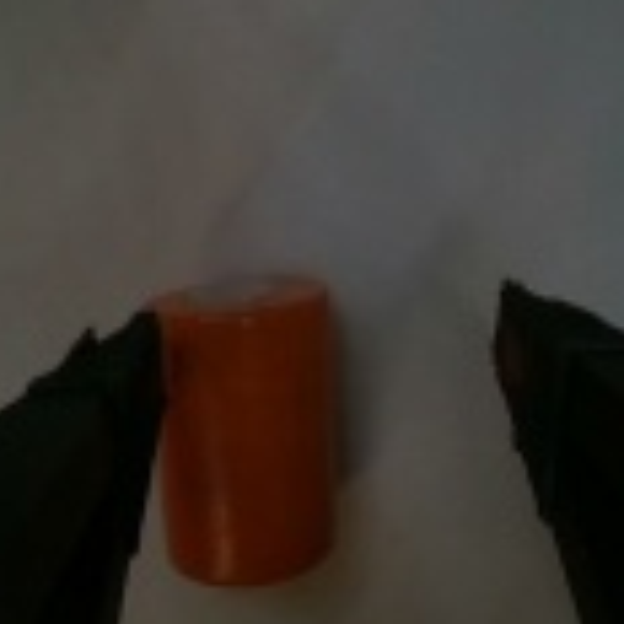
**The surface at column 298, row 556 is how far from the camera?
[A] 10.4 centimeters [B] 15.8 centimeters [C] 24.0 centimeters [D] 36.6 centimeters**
[B]

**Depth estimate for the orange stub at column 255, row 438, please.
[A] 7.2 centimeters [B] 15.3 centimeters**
[B]

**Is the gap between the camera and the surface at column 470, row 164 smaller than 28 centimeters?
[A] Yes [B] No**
[A]

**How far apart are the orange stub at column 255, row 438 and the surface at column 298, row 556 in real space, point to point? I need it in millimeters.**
19 millimeters

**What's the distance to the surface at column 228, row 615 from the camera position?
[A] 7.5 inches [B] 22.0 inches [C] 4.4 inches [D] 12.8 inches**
[A]

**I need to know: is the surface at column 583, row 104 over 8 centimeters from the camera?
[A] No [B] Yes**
[B]

